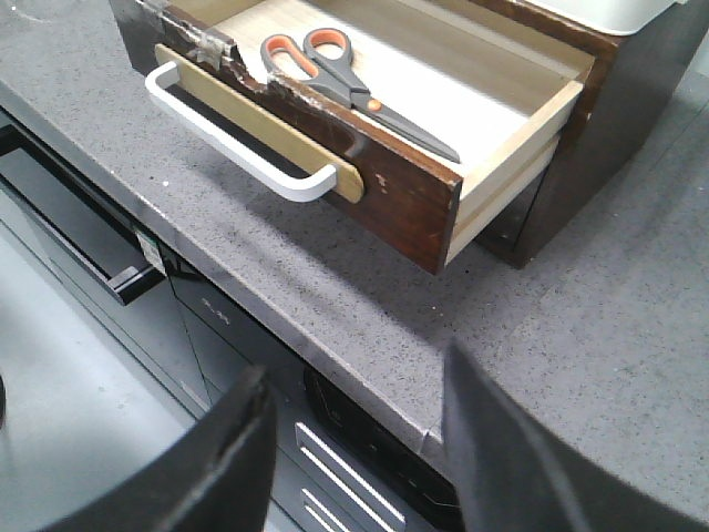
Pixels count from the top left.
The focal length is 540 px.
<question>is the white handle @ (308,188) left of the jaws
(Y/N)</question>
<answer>Y</answer>
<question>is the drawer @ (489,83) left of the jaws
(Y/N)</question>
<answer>N</answer>
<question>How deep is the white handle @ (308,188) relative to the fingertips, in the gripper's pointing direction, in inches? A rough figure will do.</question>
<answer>Around 9 inches to go.</answer>
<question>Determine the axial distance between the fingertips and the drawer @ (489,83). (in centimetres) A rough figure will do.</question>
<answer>About 37 centimetres, forward only.</answer>
